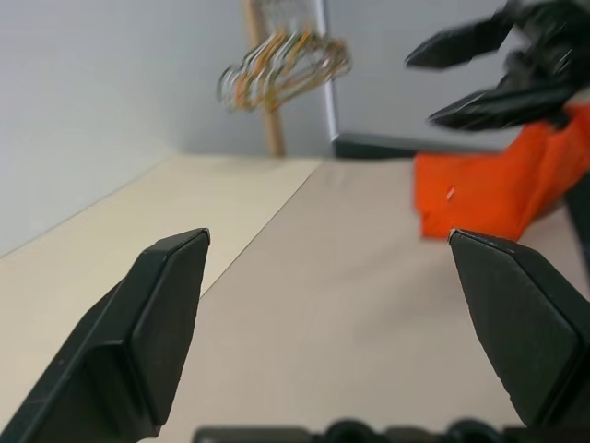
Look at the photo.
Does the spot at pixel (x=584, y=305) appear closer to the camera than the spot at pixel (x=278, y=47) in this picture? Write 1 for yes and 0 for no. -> 1
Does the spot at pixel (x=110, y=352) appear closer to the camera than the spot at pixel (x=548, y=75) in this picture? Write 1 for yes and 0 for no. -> 1
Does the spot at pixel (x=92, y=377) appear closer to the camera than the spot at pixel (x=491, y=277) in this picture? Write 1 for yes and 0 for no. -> 1
